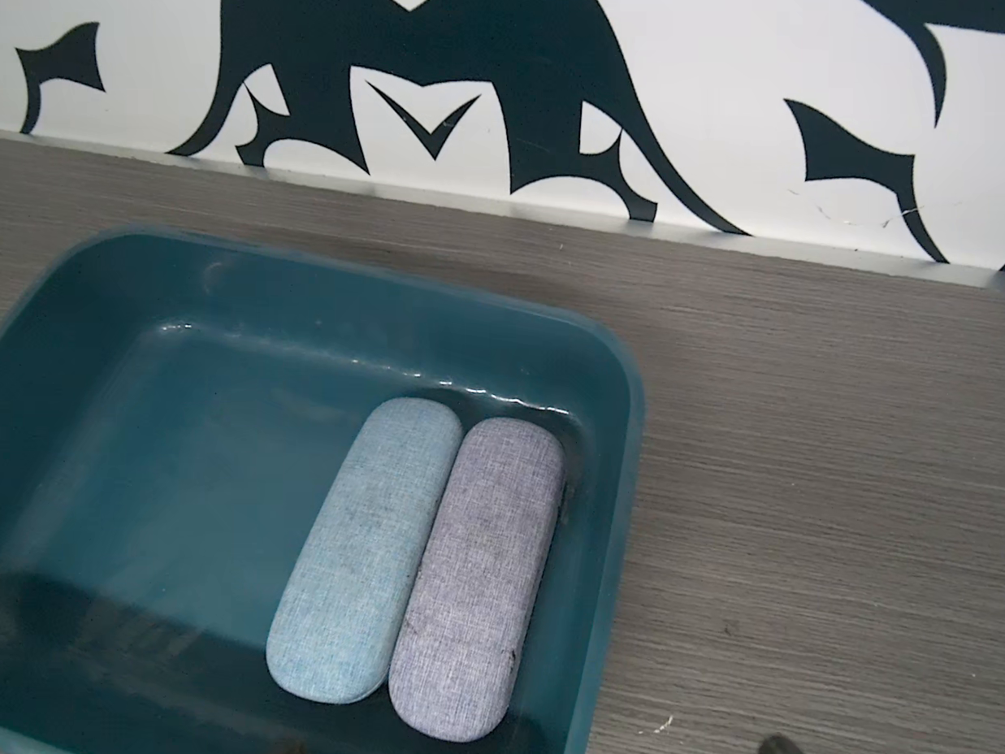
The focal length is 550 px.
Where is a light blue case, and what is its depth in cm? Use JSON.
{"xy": [349, 586], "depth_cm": 26.5}
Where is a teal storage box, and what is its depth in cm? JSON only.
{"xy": [62, 565], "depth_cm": 30.8}
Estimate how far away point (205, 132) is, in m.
0.45
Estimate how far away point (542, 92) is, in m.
0.37
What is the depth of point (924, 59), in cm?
31.3
